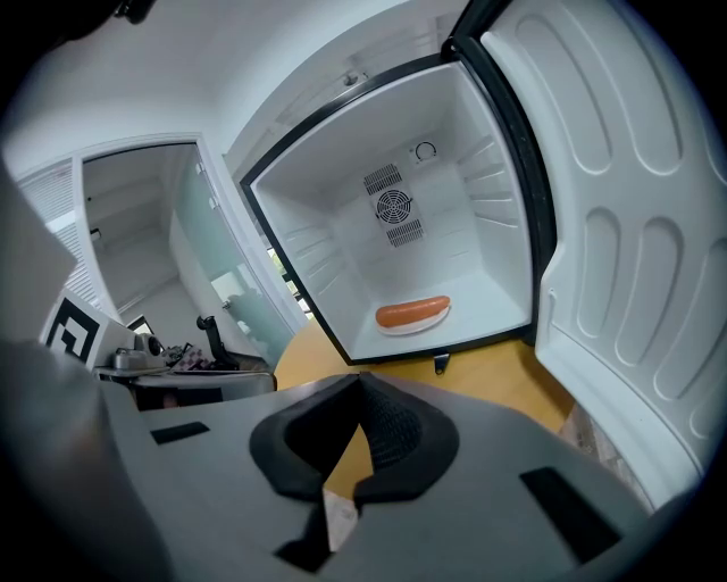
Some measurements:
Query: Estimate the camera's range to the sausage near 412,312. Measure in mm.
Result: 360
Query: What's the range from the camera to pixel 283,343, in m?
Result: 1.483
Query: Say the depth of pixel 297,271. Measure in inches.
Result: 12.0
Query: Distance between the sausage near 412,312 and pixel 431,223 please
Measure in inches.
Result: 8.7
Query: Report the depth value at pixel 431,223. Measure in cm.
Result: 39.1
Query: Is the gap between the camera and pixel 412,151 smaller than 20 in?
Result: Yes.
